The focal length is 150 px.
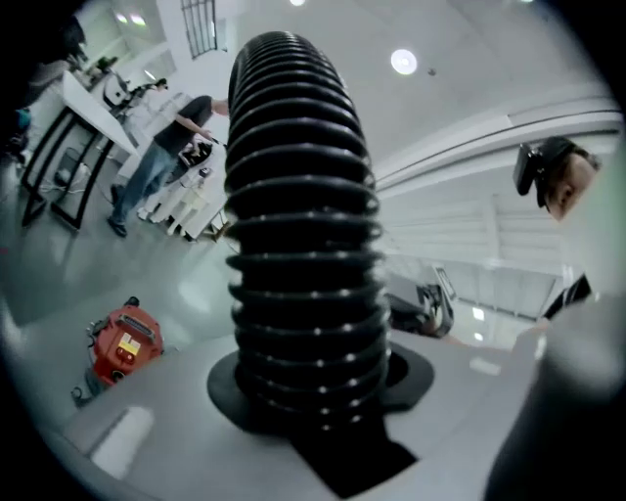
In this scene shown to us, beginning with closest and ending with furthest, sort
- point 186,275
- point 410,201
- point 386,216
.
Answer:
point 186,275 < point 410,201 < point 386,216

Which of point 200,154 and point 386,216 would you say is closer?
point 200,154

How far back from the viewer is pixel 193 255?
1.911 meters

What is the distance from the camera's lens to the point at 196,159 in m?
1.473

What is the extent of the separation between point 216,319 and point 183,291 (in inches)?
17.71

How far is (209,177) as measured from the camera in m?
2.128

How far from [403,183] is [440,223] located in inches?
30.76

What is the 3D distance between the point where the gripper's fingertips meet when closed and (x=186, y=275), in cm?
203.6

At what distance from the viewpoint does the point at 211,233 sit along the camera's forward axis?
3.362m

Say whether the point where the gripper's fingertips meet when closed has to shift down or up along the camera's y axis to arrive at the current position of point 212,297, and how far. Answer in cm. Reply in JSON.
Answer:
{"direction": "down", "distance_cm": 52.3}

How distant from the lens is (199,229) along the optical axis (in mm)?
2215

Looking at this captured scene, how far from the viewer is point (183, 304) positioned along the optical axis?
3.371 ft

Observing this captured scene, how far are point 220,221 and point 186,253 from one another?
2297 mm

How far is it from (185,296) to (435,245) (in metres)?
3.416

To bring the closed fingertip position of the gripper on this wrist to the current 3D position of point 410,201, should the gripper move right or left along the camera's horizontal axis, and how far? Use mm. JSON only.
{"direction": "right", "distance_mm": 1216}

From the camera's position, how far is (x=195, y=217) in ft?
6.987

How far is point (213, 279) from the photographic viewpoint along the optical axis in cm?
189.5

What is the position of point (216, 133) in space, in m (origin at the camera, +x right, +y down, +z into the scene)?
(-1.927, -2.237, 2.058)

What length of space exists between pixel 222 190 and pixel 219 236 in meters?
1.822

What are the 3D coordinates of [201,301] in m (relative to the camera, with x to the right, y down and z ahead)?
(-1.232, 0.548, 1.282)

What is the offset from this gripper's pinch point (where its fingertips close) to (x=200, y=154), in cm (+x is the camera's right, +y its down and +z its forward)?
(-159.7, -135.8, 136.6)

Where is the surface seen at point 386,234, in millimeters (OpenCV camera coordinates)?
(1463, -335, 2941)

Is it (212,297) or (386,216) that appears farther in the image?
(386,216)

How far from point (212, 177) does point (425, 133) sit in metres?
4.711

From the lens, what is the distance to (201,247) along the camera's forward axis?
2.421 metres

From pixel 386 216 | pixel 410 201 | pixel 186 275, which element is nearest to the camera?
pixel 186 275
